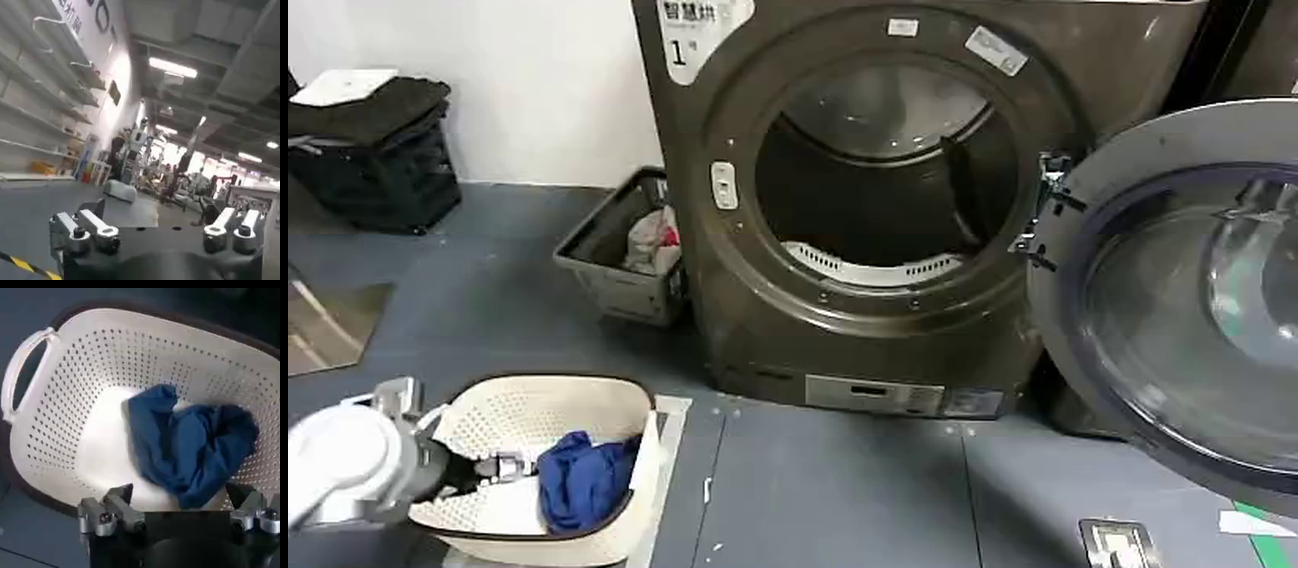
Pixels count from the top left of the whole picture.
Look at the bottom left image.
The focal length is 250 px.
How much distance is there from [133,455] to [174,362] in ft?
0.694

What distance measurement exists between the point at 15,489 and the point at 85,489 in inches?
6.09

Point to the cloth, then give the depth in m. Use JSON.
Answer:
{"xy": [189, 451], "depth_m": 0.451}

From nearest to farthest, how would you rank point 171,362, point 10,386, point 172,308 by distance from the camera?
1. point 10,386
2. point 171,362
3. point 172,308

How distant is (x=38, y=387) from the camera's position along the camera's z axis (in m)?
0.390

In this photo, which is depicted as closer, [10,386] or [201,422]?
[10,386]

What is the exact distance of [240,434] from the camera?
0.446 metres

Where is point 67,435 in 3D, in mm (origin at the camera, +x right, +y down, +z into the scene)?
(-136, 15, 499)

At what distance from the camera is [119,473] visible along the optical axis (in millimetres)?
529

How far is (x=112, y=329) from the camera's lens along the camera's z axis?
436mm

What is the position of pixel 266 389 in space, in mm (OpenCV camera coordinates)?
(216, -66, 409)

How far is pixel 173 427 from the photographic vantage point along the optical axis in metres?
0.489

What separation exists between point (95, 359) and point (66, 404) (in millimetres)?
103

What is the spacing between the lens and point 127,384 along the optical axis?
576 mm

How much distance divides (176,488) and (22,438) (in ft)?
0.875

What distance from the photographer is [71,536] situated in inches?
19.48

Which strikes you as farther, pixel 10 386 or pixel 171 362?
pixel 171 362

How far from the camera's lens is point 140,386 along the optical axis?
0.571 m
